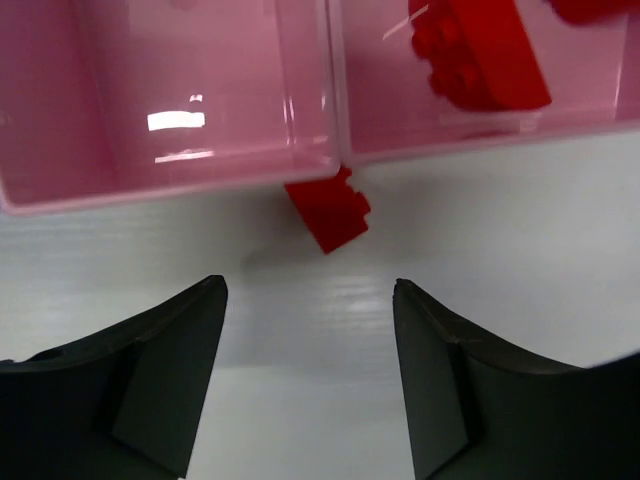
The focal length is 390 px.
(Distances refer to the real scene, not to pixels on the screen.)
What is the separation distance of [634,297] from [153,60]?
10.44 inches

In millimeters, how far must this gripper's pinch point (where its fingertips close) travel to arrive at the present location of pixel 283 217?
35

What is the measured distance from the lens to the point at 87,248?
0.156 m

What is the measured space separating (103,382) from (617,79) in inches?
8.77

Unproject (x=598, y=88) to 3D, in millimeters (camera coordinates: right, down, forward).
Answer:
(124, -69, 173)

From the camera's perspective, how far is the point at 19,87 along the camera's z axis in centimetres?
9.1

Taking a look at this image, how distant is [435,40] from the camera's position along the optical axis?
139 millimetres

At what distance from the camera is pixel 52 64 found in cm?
10.9

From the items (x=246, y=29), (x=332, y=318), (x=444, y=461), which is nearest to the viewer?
(x=444, y=461)

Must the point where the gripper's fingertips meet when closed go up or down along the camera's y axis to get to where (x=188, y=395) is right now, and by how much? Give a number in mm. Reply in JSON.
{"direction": "down", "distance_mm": 27}

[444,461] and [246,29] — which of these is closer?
[444,461]

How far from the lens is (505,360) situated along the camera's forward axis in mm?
74

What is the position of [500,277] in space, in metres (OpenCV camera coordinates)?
(0.091, 0.017, 0.197)

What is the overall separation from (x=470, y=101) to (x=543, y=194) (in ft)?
0.235

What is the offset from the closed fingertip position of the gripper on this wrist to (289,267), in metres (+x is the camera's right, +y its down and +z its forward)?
(-0.007, -0.006, 0.025)

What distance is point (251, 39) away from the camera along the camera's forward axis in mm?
143

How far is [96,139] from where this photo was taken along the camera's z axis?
133 millimetres

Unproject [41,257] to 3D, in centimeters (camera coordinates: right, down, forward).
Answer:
(-11.0, 0.5, 15.4)

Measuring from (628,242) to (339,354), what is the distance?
0.536 feet

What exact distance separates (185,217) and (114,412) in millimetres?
98

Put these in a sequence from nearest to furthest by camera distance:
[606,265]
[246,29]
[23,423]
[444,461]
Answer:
[23,423] < [444,461] < [246,29] < [606,265]

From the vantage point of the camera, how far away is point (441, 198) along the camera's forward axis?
0.178 m

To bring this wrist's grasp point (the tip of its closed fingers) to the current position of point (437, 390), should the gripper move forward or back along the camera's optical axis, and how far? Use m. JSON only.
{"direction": "back", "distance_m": 0.062}

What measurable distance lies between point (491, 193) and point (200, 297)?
13.8 centimetres

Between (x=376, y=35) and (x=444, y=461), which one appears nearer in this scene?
(x=444, y=461)

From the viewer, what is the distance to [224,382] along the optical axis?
7.27 inches

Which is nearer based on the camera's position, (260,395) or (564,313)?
(260,395)
